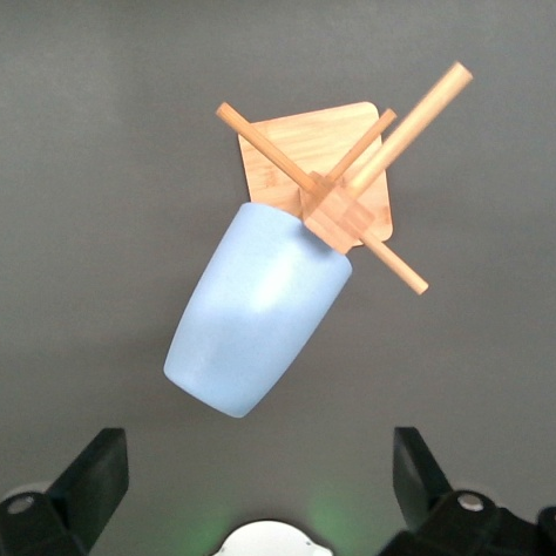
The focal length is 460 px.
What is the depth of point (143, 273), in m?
0.575
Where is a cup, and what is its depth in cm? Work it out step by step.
Location: (271, 280)
Edges: (200, 279), (304, 343)
Size in pixels = √((304 − 200)² + (343 − 279)²) = 122 px
True size ≈ 6.8 cm
Distance = focal length × true size / size in pixels = 460 × 6.8 / 122 = 25.6 cm
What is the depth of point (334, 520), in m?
0.660
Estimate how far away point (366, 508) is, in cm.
65.4
